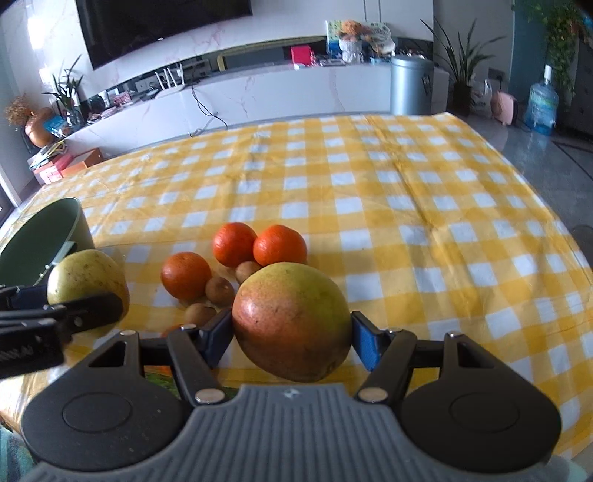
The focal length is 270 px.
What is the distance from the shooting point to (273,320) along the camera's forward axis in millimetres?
113

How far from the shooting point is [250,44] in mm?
1432

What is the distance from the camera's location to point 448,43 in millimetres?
1253

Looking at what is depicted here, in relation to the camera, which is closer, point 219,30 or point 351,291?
point 351,291

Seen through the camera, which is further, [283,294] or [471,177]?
[471,177]

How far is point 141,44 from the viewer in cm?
124.1

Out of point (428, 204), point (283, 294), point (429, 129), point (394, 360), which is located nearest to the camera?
point (394, 360)

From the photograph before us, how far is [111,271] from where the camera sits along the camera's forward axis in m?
0.155

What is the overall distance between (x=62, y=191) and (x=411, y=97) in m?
1.550

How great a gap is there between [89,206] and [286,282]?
1.558 feet

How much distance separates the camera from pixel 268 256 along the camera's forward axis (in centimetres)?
23.2

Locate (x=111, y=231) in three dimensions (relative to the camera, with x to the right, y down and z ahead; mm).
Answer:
(-261, -27, 340)

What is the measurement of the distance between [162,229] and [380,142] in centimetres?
35.0

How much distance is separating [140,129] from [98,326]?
189.0cm

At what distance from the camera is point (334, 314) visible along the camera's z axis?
0.119 metres

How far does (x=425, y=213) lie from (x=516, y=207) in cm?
14.7

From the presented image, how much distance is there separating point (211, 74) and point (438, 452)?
79.77 inches

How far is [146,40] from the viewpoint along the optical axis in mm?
1226

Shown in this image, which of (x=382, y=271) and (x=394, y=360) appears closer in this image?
(x=394, y=360)

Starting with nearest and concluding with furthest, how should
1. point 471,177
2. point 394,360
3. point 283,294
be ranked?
point 394,360 < point 283,294 < point 471,177

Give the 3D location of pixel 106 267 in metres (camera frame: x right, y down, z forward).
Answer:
(-0.121, 0.011, 0.152)

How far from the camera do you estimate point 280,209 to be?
0.321m

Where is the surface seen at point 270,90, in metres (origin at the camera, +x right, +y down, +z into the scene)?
(-0.125, -0.935, 1.445)
